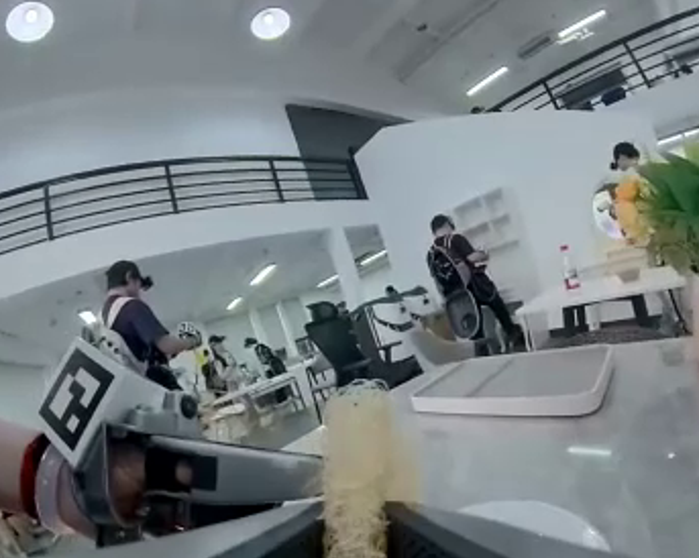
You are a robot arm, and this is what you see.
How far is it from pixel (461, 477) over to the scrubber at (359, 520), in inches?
around 10.2 inches
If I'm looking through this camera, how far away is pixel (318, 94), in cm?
around 530.0 centimetres
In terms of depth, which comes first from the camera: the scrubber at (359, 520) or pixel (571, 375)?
the scrubber at (359, 520)
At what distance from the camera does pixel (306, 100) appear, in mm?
around 5301 millimetres
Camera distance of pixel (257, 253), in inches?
around 179.2 inches
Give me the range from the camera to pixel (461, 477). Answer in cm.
around 26.9 centimetres
